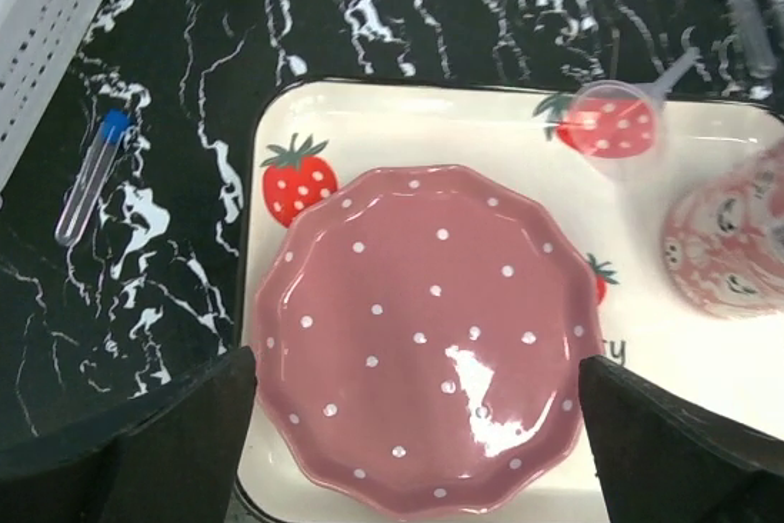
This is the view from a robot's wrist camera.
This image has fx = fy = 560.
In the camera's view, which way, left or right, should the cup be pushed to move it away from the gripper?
Right.

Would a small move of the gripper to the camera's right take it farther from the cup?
No.

